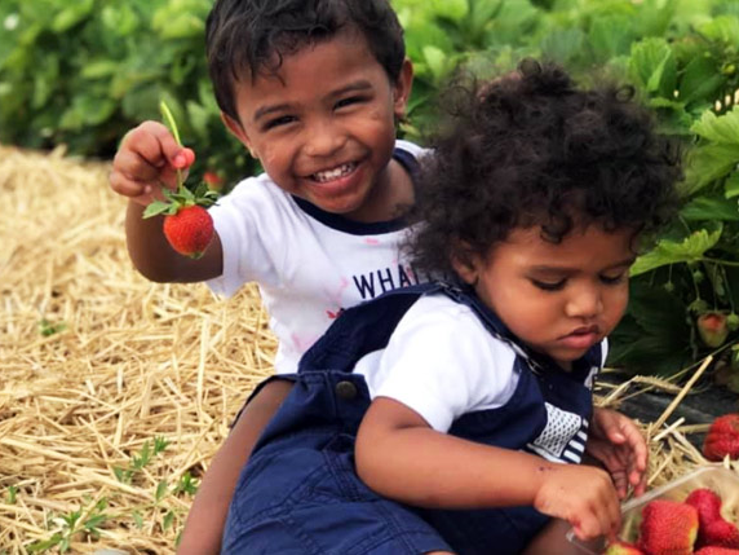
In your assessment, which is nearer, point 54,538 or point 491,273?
point 491,273

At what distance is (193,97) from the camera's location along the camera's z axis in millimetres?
5591

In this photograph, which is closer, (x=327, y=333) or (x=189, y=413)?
(x=327, y=333)

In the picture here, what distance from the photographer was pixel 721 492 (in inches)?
117

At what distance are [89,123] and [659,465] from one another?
3666 millimetres

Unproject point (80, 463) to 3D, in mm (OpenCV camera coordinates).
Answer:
(-746, 481, 3554)

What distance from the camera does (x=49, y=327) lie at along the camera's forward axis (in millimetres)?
4533

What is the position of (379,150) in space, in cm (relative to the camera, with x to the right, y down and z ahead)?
(2, -28, 301)

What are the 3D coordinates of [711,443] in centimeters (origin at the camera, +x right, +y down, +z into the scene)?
(83, 40, 337)

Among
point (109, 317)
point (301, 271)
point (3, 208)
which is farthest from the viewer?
point (3, 208)

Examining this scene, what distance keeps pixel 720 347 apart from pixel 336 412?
1.45 m

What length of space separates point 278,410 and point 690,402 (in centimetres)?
137

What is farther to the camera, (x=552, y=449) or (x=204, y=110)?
(x=204, y=110)

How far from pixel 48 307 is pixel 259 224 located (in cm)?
192

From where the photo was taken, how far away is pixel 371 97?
9.77 ft

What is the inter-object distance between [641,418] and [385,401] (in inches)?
53.5

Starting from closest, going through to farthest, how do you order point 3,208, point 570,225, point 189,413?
point 570,225
point 189,413
point 3,208

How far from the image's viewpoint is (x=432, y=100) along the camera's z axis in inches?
159

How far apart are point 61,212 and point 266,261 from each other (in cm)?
290

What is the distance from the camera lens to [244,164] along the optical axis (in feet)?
17.1

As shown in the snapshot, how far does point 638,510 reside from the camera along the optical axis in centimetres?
287

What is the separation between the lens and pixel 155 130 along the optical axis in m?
2.56

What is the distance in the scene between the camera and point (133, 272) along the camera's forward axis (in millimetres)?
4899
